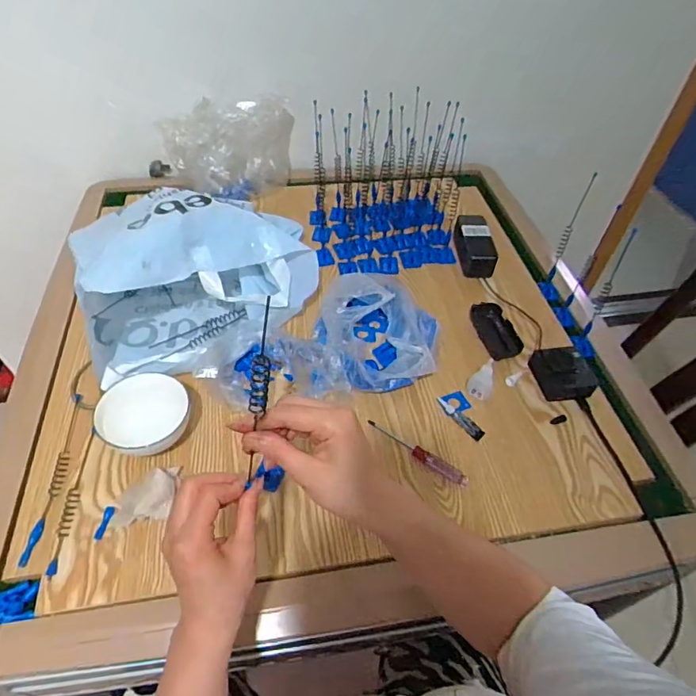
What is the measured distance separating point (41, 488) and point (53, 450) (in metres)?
0.052

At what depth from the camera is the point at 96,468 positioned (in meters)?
0.622

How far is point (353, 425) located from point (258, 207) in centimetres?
78.1

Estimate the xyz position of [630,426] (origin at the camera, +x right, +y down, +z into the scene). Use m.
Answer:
(0.416, 0.116, 0.717)

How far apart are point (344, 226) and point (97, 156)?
69.6 cm

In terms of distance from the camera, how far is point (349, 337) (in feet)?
2.386

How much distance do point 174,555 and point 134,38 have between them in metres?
1.192

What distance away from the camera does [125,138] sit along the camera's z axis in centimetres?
119.1

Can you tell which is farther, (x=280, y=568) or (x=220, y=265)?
(x=220, y=265)

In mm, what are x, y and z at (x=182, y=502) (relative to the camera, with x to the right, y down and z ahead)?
(-125, 117, 369)

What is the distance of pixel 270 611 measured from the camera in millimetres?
543

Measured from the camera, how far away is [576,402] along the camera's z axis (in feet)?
2.300

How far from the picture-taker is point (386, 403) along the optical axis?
71.5 centimetres

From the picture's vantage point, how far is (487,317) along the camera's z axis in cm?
79.6

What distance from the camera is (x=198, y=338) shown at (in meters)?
0.766

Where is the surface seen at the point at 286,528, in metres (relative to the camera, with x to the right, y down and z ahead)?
(-0.074, 0.217, 0.586)

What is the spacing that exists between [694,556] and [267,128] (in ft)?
3.228

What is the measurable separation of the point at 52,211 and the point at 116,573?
1031mm

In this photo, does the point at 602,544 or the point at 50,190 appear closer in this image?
the point at 602,544

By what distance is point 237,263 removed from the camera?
73.2cm

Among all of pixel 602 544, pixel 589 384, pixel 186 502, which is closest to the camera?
pixel 186 502

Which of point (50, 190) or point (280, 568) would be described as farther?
point (50, 190)

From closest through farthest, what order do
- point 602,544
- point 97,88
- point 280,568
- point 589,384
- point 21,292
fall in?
point 280,568 → point 589,384 → point 602,544 → point 97,88 → point 21,292
